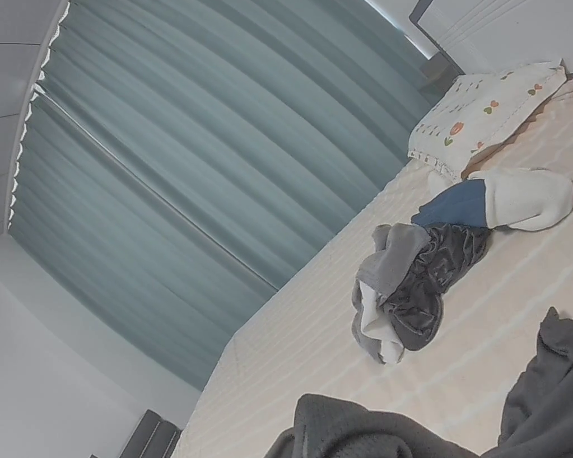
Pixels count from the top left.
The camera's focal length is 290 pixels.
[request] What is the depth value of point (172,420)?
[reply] roughly 7.7 feet
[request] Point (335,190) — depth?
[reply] roughly 5.7 feet
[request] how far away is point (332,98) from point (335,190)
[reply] roughly 1.7 feet
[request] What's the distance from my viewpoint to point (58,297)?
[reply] roughly 8.1 feet
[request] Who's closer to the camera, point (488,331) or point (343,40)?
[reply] point (488,331)
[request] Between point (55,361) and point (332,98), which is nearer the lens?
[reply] point (332,98)
